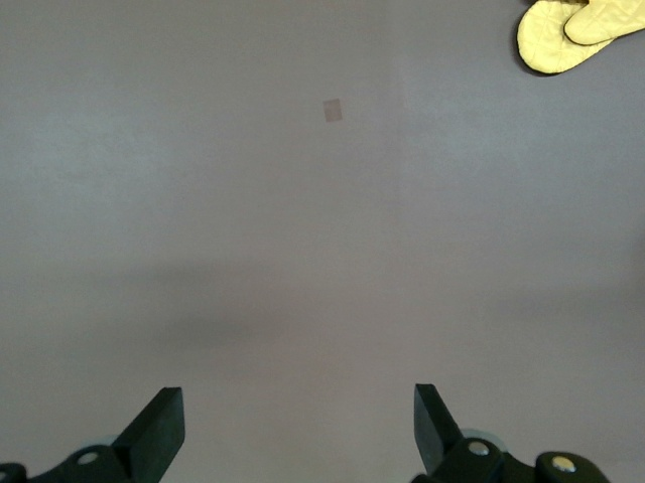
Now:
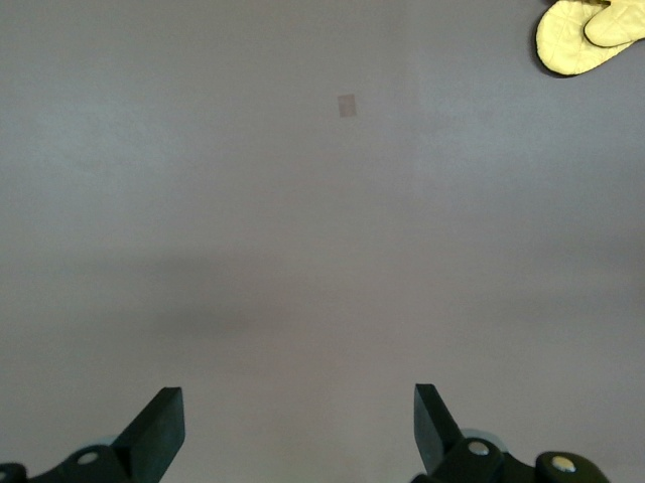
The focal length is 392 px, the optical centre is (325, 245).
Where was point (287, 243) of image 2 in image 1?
[278, 248]
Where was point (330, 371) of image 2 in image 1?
[324, 375]
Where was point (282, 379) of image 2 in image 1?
[277, 385]
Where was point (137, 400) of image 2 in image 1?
[133, 410]
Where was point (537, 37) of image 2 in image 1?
[518, 37]
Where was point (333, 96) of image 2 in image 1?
[318, 101]
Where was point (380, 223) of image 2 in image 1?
[370, 226]
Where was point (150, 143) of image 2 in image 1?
[139, 153]
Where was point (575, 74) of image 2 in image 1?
[558, 73]
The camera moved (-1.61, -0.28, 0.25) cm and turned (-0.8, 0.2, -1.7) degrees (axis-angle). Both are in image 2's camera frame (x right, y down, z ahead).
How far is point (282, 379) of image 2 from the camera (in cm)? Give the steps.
Same point in image 1: (277, 385)
Lens distortion: small
Without the rotation = (277, 385) rotated by (0.8, -0.2, 1.7) degrees = (272, 377)
Shift in x = 272 - 282 = -10 px
Pixels from centre = 272 - 325 = -53 px
Depth = (focal length * move right - pixels from centre * move ahead) / shift = (392 * (-1.61) - (-53) * 0.25) / (-10) = (-631.12 - (-13.25)) / (-10) = -617.87 / (-10) = 61.8 cm
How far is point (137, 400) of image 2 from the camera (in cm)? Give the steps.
Same point in image 1: (133, 410)
Lens distortion: small
Without the rotation = (133, 410) rotated by (0.8, -0.2, 1.7) degrees = (128, 398)
Shift in x = 128 - 137 = -9 px, too small to triangulate
Estimated depth ~ 62.9 cm
